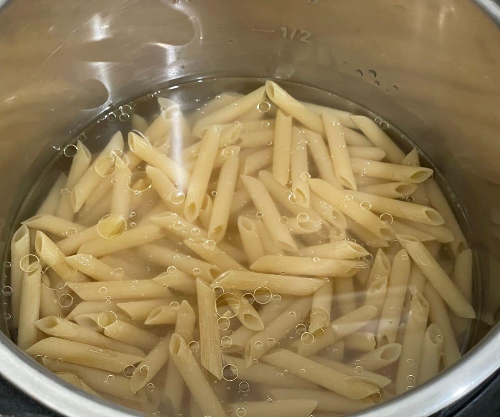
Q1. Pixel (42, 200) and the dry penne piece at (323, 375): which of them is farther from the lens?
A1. pixel (42, 200)

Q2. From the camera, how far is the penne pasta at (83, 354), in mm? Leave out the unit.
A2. 334

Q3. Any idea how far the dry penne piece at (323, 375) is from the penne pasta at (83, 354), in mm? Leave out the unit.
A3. 99

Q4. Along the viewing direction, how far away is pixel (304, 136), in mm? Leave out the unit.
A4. 401

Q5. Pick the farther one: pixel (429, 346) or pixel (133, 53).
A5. pixel (133, 53)

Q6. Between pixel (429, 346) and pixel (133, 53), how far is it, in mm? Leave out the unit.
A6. 210

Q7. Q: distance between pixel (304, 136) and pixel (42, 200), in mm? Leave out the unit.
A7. 132

